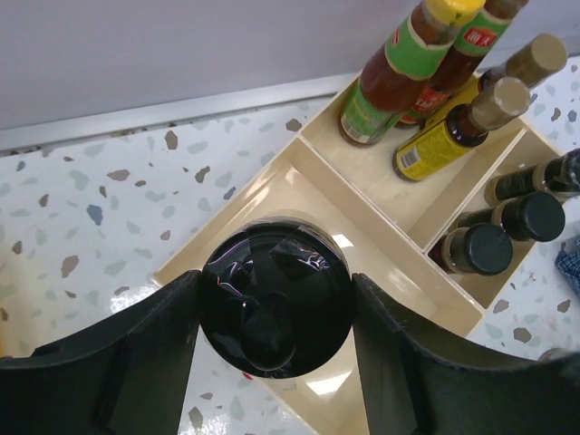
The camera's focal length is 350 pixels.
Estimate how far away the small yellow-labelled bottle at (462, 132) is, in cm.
28.3
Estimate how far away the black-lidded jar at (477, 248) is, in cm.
27.4
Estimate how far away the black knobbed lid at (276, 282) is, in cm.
13.6
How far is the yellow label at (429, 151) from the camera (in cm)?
32.3
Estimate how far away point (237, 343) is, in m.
0.132
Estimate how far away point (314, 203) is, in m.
0.365
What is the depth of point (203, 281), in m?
0.136
